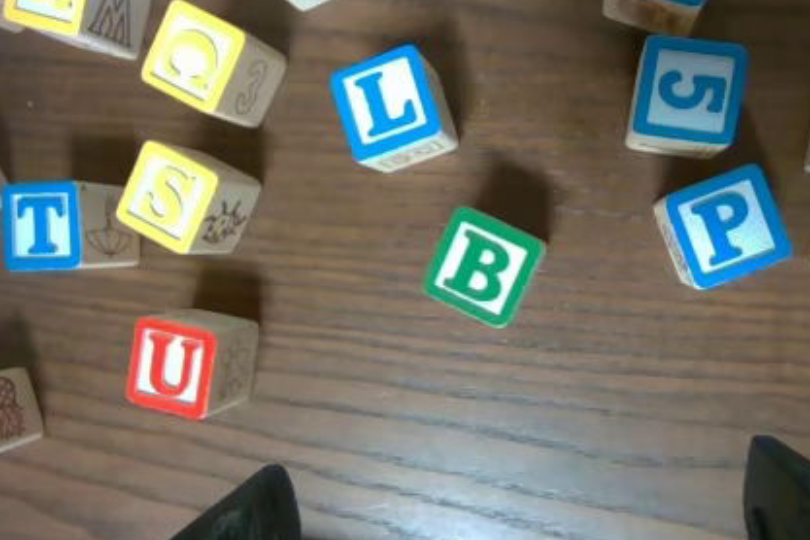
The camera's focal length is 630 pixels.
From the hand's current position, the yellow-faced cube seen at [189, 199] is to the left.
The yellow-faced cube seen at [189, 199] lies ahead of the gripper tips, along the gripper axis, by 13 cm.
